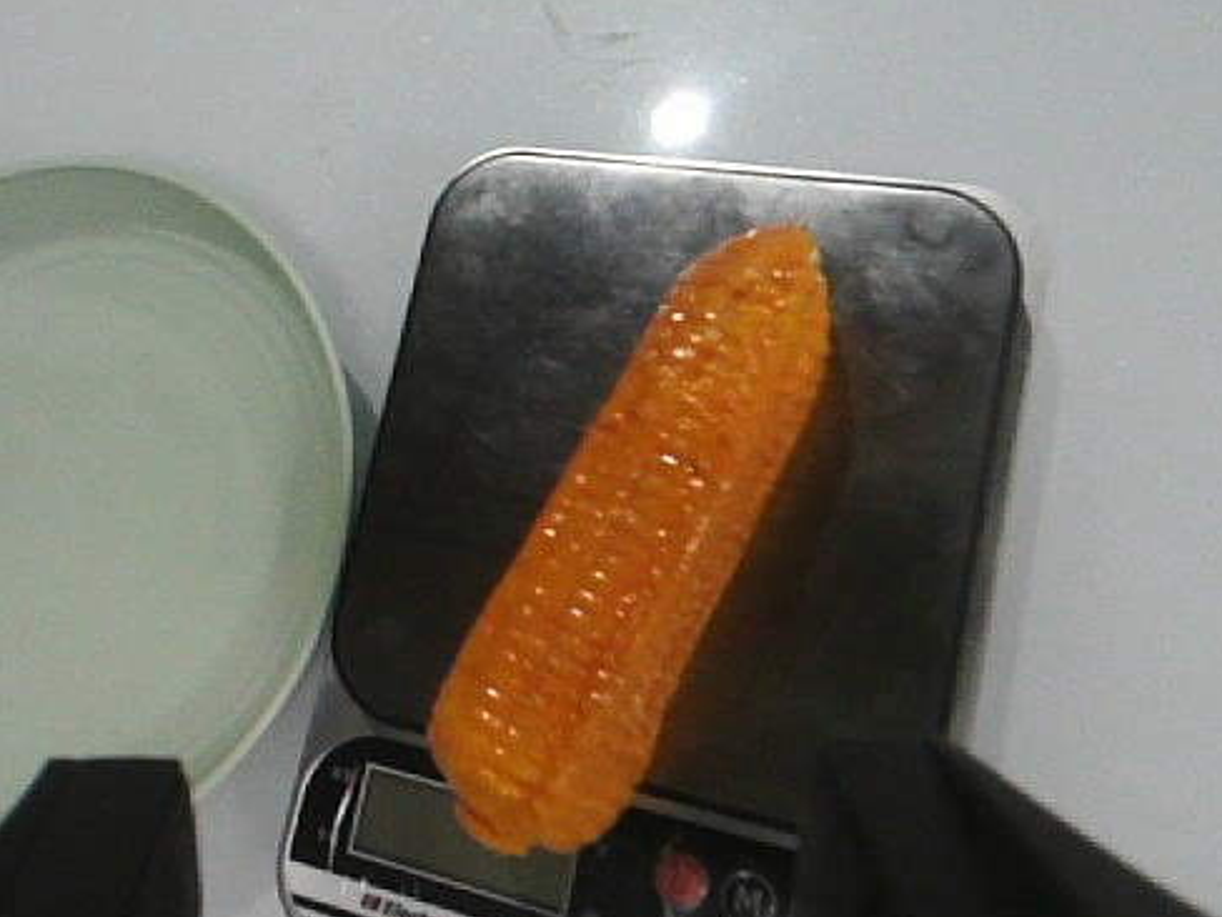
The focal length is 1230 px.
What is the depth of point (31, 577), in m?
0.35
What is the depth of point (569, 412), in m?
0.28
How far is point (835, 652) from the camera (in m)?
0.26
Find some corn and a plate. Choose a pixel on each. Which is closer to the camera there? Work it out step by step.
Corn: pixel (562, 682), depth ≈ 23.3 cm
Plate: pixel (51, 464), depth ≈ 35.9 cm
Depths: 23.3 < 35.9
Closer to the camera: corn
